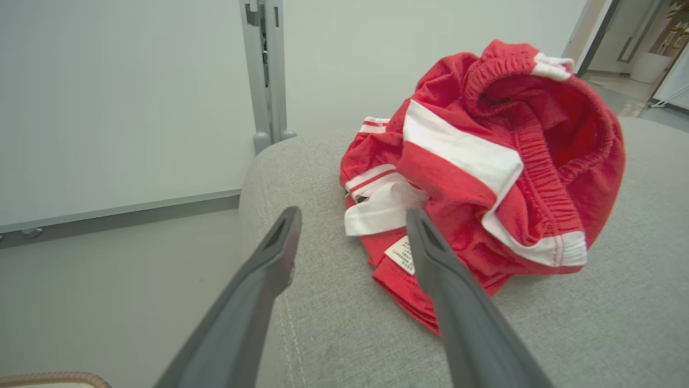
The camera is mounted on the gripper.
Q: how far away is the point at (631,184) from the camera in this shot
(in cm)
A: approximately 31.6 cm
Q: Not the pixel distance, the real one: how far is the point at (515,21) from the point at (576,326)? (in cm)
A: approximately 85.7 cm
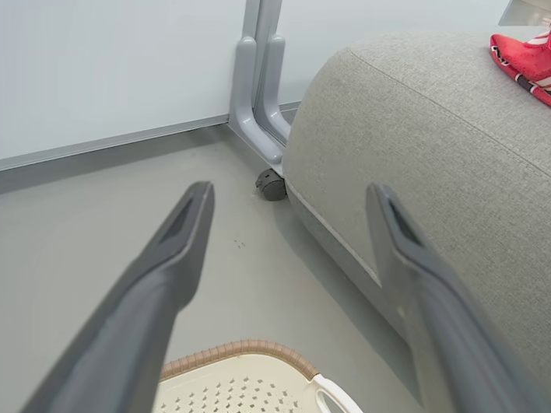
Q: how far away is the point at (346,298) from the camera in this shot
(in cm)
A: approximately 58.3 cm
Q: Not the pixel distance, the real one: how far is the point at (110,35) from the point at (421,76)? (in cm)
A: approximately 42.2 cm
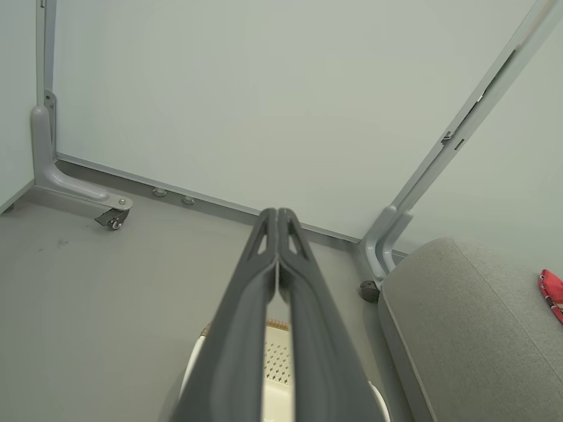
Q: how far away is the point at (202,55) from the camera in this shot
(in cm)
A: approximately 60.7 cm
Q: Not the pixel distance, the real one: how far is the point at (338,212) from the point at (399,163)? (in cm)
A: approximately 22.3 cm
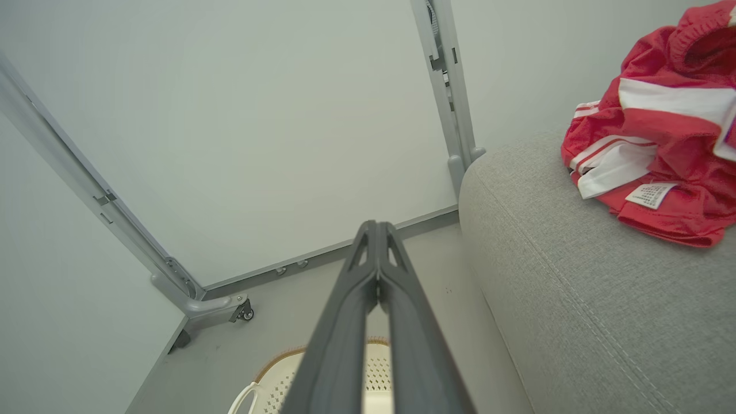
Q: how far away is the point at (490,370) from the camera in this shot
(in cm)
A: approximately 51.3 cm
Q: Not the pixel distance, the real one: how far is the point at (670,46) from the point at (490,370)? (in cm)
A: approximately 52.6 cm
